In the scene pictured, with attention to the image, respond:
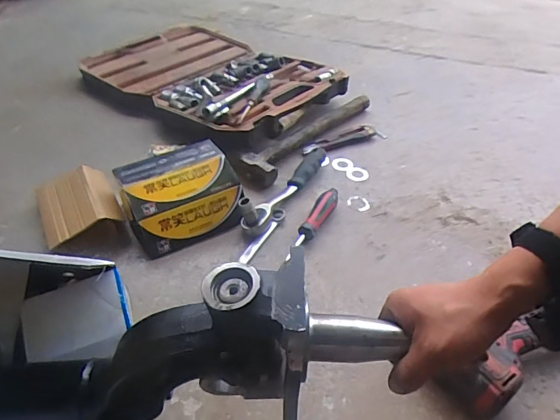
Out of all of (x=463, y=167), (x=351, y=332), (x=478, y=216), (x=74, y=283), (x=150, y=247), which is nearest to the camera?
(x=351, y=332)

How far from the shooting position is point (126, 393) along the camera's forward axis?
0.38m

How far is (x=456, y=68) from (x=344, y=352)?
1.06 metres

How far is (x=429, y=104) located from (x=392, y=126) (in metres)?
0.16

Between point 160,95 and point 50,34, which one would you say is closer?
point 160,95

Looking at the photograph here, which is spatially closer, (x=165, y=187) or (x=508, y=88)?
(x=165, y=187)

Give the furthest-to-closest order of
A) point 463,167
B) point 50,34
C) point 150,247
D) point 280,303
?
point 50,34 > point 463,167 > point 150,247 > point 280,303

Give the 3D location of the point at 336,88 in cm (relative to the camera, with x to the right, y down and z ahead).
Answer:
(12.6, -27.1, 95.0)

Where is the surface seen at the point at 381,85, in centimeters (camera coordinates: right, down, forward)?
(25.6, -31.4, 107.6)

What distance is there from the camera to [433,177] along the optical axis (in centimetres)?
81.4

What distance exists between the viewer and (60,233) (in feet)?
2.07

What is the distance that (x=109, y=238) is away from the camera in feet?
2.13

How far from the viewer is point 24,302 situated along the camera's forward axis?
48.4cm

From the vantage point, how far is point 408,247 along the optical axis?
0.68 metres

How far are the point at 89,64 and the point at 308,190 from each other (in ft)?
2.14

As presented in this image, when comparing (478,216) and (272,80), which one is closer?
(478,216)

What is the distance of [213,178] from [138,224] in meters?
0.14

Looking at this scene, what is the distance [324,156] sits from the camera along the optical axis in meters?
0.81

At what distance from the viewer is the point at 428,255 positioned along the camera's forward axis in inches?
26.39

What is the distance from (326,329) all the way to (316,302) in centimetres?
23.2

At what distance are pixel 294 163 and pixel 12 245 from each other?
0.49 meters

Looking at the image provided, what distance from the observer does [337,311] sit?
1.909ft

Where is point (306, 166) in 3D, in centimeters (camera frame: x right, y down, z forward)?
(4.8, -7.8, 77.2)
